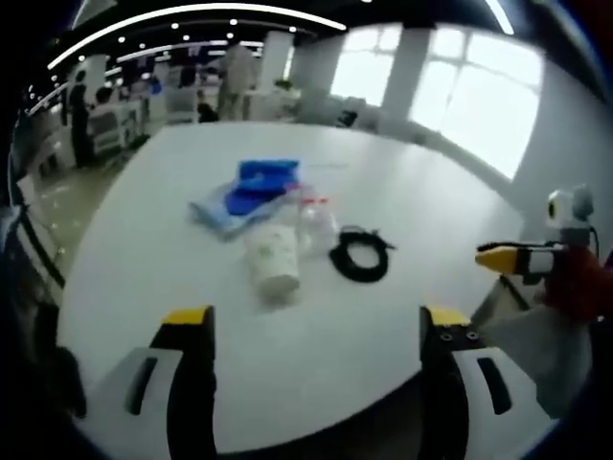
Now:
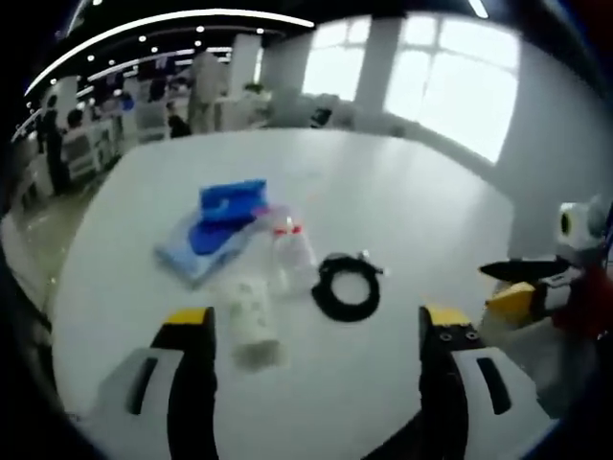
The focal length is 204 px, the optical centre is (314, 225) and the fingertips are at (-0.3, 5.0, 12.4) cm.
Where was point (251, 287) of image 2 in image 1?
[281, 236]
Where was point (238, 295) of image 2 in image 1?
[270, 240]
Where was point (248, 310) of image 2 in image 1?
[278, 253]
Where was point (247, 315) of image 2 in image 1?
[277, 256]
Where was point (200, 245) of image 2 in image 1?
[235, 208]
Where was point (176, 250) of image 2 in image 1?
[213, 209]
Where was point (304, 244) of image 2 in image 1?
[328, 213]
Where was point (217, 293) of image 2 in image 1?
[248, 244]
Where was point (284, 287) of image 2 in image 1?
[307, 248]
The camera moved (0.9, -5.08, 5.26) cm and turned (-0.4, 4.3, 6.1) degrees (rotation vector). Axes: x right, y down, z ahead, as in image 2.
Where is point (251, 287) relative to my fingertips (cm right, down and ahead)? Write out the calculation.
Same point in image 1: (281, 236)
Lens distortion: too large to triangulate
Depth ~ 20.4 cm
Right of the camera ~ -6.8 cm
Down from the camera ~ 6.6 cm
From the fingertips = (right, down, depth) - fingertips = (-6.8, 6.6, 20.4) - (-0.3, 5.0, 12.4) = (-6.5, 1.6, 8.0) cm
If I closed now, would that point be between the fingertips? no
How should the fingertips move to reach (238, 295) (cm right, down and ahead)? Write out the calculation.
Same point in image 1: (270, 240)
Lens distortion: too large to triangulate
Depth ~ 19.2 cm
Right of the camera ~ -8.0 cm
Down from the camera ~ 7.3 cm
From the fingertips = (right, down, depth) - fingertips = (-8.0, 7.3, 19.2) - (-0.3, 5.0, 12.4) = (-7.7, 2.3, 6.8) cm
If I closed now, would that point be between the fingertips? no
